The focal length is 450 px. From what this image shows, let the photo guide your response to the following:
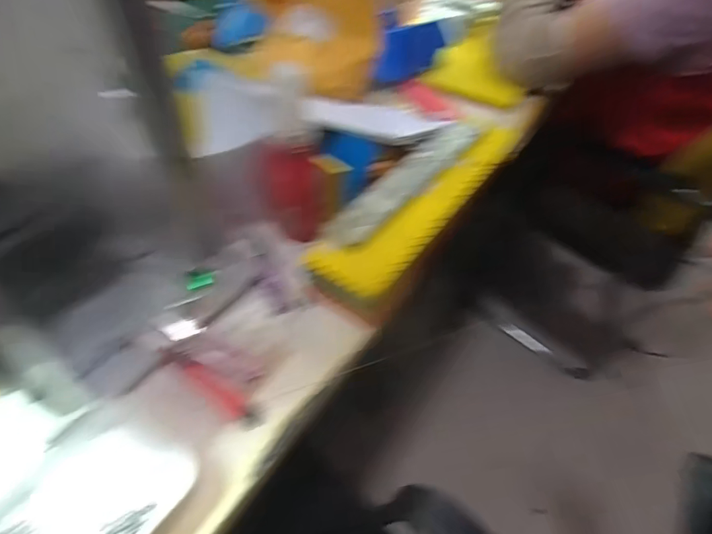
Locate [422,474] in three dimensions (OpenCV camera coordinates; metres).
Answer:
(0.155, 0.482, 1.041)

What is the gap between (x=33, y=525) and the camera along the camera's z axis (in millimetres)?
312

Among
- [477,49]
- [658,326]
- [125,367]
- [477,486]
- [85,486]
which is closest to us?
[85,486]

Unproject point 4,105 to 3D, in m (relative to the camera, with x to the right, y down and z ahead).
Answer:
(-0.261, -0.120, 0.332)

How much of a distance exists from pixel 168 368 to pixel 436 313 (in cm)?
82.0

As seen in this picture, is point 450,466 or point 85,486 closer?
point 85,486

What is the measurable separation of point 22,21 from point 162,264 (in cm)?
21.4

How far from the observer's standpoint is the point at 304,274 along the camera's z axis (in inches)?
18.04

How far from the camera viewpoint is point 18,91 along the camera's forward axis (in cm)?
33.3

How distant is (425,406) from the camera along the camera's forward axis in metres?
1.095

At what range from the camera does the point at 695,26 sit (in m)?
0.647

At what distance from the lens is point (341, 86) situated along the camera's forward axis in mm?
712

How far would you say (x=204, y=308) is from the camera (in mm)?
421

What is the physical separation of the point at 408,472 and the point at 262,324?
77.0 cm

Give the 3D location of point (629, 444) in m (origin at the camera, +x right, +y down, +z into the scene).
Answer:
(0.774, 0.501, 1.263)

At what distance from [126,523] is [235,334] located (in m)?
0.162

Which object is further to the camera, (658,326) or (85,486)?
(658,326)

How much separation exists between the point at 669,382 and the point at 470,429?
2.079ft

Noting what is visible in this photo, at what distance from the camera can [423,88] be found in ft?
2.495

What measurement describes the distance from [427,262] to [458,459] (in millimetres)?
477

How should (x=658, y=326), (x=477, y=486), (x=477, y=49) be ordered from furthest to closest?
1. (x=477, y=486)
2. (x=658, y=326)
3. (x=477, y=49)

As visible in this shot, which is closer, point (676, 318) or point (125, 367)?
point (125, 367)

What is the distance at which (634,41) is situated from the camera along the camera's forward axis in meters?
0.716
